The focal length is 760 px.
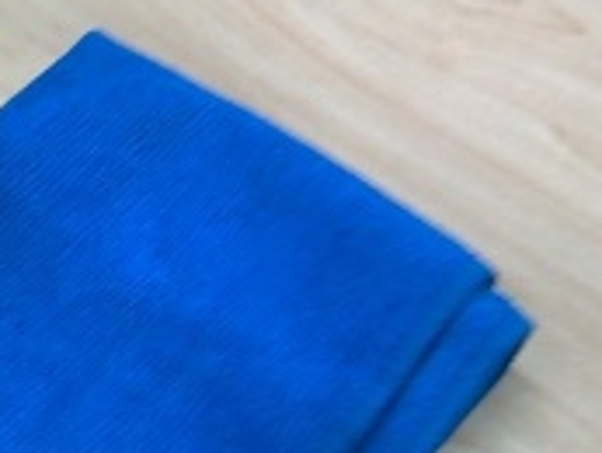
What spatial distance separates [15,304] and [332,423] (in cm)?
8.2

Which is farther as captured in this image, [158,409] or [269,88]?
[269,88]

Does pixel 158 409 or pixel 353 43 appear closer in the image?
pixel 158 409

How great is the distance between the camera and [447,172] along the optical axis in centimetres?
23.0

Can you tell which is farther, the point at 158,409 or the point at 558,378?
the point at 558,378

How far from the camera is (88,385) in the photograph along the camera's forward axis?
16.9 cm

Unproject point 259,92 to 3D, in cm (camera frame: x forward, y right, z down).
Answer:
(25.2, -1.4, -4.5)

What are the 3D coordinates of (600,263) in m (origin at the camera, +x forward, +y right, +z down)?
(0.209, 0.079, 0.010)

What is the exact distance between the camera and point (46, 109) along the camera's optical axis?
0.669 ft

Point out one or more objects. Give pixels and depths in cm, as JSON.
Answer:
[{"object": "cloth", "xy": [193, 304], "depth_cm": 18.1}]

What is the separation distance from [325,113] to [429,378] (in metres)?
0.11

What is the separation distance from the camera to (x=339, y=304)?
17.5cm

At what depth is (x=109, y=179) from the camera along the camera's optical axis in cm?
19.7

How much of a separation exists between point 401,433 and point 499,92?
5.26 inches

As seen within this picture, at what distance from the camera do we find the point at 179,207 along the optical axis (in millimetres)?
195

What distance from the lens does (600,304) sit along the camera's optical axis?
201 millimetres

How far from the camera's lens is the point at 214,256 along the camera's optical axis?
0.19 m
